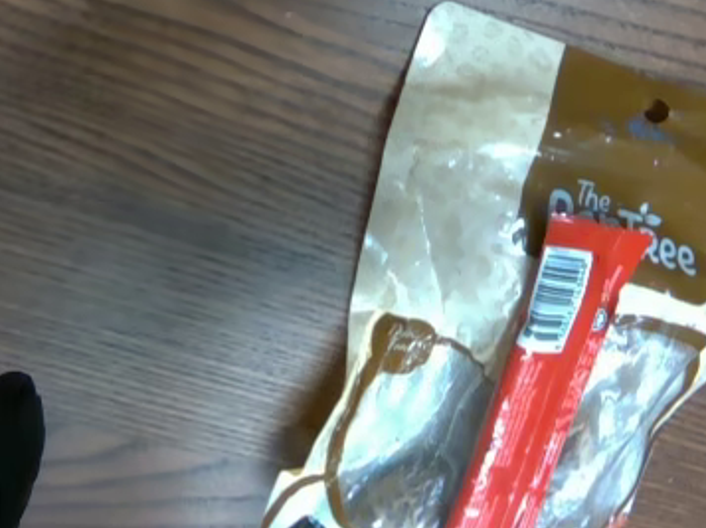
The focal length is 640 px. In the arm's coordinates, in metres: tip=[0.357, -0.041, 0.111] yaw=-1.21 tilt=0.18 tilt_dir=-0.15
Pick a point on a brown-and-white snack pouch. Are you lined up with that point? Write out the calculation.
Brown-and-white snack pouch: at (536, 131)
Going straight down, the gripper lands at: (336, 176)
Gap right in the picture ≈ 0.062 m
Gap up in the picture ≈ 0.017 m
Picture right, in the arm's axes = (cos(yaw), sin(yaw)) = (cos(-1.21), sin(-1.21)) = (0.353, -0.936)
Picture up, in the arm's axes = (-sin(yaw), cos(yaw)) = (0.936, 0.353)
Move = gap right * picture right + gap up * picture up = 0.062 * (0.353, -0.936) + 0.017 * (0.936, 0.353) = (0.038, -0.052) m
New position = tip + move = (0.357, -0.041) + (0.038, -0.052) = (0.395, -0.093) m
Distance to move = sqrt(0.038^2 + (-0.052)^2) = 0.064 m
Lined up (within 0.02 m)? 0.064 >= 0.02, so no
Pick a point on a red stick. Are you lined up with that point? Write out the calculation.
Red stick: at (594, 252)
Going straight down, the gripper lands at: (336, 176)
Gap right in the picture ≈ 0.076 m
Gap up in the picture ≈ -0.015 m
Picture right, in the arm's axes = (cos(yaw), sin(yaw)) = (cos(-1.21), sin(-1.21)) = (0.353, -0.936)
Picture up, in the arm's axes = (-sin(yaw), cos(yaw)) = (0.936, 0.353)
Move = gap right * picture right + gap up * picture up = 0.076 * (0.353, -0.936) + (-0.015) * (0.936, 0.353) = (0.013, -0.076) m
New position = tip + move = (0.357, -0.041) + (0.013, -0.076) = (0.370, -0.117) m
Distance to move = sqrt(0.013^2 + (-0.076)^2) = 0.077 m
Lined up (within 0.02 m)? 0.077 >= 0.02, so no
